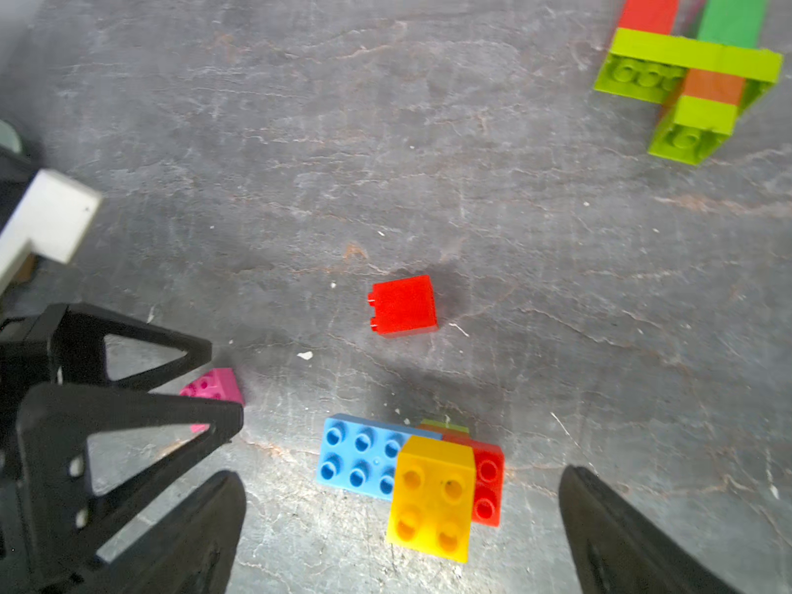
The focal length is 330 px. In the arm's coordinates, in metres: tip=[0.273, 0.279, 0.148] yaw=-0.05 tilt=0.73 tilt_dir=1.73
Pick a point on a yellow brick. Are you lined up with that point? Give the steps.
Yellow brick: at (428, 522)
Going straight down, the gripper lands at: (421, 456)
Gap right in the image ≈ 0.002 m
Gap up in the image ≈ -0.022 m
Image right, in the arm's axes = (cos(yaw), sin(yaw)) = (cos(-0.05), sin(-0.05)) = (0.999, -0.050)
Image up, in the arm's axes = (-sin(yaw), cos(yaw)) = (0.050, 0.999)
Move = gap right × image right + gap up × image up = 0.002 × (0.999, -0.050) + (-0.022) × (0.050, 0.999) = (0.001, -0.022) m
New position = tip + move = (0.273, 0.279) + (0.001, -0.022) = (0.274, 0.257) m
Length of the move = √(0.001² + (-0.022)²) = 0.022 m
Lined up (within 0.02 m)? 0.022 ≥ 0.02, so no
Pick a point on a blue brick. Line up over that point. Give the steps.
Blue brick: at (363, 444)
Going straight down, the gripper lands at: (421, 456)
Gap right in the image ≈ -0.036 m
Gap up in the image ≈ -0.003 m
Image right, in the arm's axes = (cos(yaw), sin(yaw)) = (cos(-0.05), sin(-0.05)) = (0.999, -0.050)
Image up, in the arm's axes = (-sin(yaw), cos(yaw)) = (0.050, 0.999)
Move = gap right × image right + gap up × image up = -0.036 × (0.999, -0.050) + (-0.003) × (0.050, 0.999) = (-0.036, -0.001) m
New position = tip + move = (0.273, 0.279) + (-0.036, -0.001) = (0.237, 0.278) m
Length of the move = √((-0.036)² + (-0.001)²) = 0.036 m
Lined up before the move (within 0.02 m)? 0.036 ≥ 0.02, so no
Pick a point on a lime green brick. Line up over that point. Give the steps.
Lime green brick: at (696, 126)
Going straight down, the gripper lands at: (421, 456)
Gap right in the image ≈ 0.164 m
Gap up in the image ≈ 0.171 m
Image right, in the arm's axes = (cos(yaw), sin(yaw)) = (cos(-0.05), sin(-0.05)) = (0.999, -0.050)
Image up, in the arm's axes = (-sin(yaw), cos(yaw)) = (0.050, 0.999)
Move = gap right × image right + gap up × image up = 0.164 × (0.999, -0.050) + 0.171 × (0.050, 0.999) = (0.172, 0.163) m
New position = tip + move = (0.273, 0.279) + (0.172, 0.163) = (0.445, 0.442) m
Length of the move = √(0.172² + 0.163²) = 0.237 m
Lined up before the move (within 0.02 m)? 0.237 ≥ 0.02, so no
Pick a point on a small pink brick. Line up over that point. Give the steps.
Small pink brick: at (218, 386)
Going straight down, the gripper lands at: (421, 456)
Gap right in the image ≈ -0.156 m
Gap up in the image ≈ 0.023 m
Image right, in the arm's axes = (cos(yaw), sin(yaw)) = (cos(-0.05), sin(-0.05)) = (0.999, -0.050)
Image up, in the arm's axes = (-sin(yaw), cos(yaw)) = (0.050, 0.999)
Move = gap right × image right + gap up × image up = -0.156 × (0.999, -0.050) + 0.023 × (0.050, 0.999) = (-0.155, 0.031) m
New position = tip + move = (0.273, 0.279) + (-0.155, 0.031) = (0.118, 0.310) m
Length of the move = √((-0.155)² + 0.031²) = 0.158 m
Lined up before the move (within 0.02 m)? 0.158 ≥ 0.02, so no
